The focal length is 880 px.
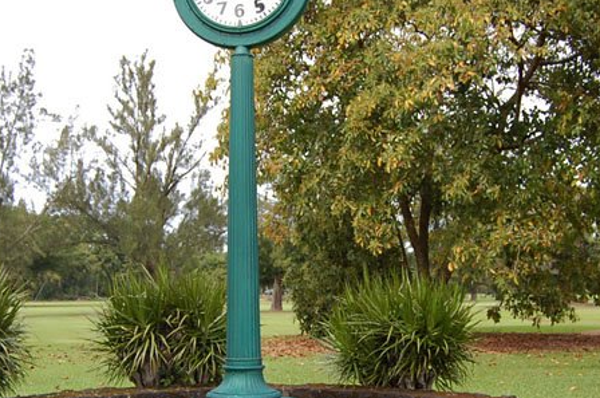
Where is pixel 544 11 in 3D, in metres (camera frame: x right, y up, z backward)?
(4.80, 3.67, -17.52)

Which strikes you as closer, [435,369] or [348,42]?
[435,369]

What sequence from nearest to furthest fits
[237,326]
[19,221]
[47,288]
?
[237,326]
[19,221]
[47,288]

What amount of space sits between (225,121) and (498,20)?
8.24 meters

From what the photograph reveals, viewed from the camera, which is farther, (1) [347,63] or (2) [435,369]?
(1) [347,63]

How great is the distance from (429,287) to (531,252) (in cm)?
1003

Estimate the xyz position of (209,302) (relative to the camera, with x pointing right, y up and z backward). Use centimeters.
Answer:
(-84, -96, -816)

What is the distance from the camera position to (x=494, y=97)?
65.1ft

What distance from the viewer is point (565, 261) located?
813 inches

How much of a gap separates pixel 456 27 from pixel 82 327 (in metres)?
21.7

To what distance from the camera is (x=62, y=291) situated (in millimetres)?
70891

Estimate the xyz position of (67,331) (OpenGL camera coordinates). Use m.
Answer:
(-8.16, -4.66, -30.91)

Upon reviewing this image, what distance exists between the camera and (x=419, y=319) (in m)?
7.98

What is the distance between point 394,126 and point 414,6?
3334 mm

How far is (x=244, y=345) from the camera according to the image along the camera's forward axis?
6384mm

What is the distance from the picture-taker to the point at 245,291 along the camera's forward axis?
6.45 meters

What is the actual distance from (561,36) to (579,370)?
7.12 meters

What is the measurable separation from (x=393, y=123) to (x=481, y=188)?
223 cm

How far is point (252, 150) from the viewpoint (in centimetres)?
657

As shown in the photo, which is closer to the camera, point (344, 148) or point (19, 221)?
point (344, 148)

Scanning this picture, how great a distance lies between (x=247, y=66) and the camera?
6.67 meters

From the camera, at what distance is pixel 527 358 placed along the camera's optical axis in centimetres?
1918

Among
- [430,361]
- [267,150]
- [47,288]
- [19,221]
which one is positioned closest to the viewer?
[430,361]
